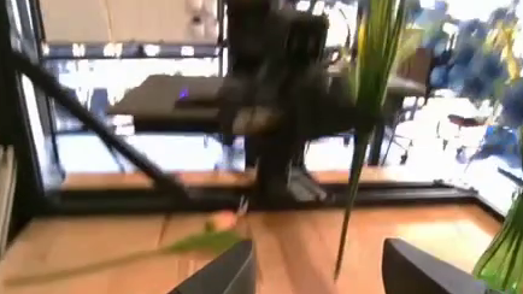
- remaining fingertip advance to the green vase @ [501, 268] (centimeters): 30.3
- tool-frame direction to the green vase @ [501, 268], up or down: down
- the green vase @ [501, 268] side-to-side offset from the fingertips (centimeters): right by 24.1
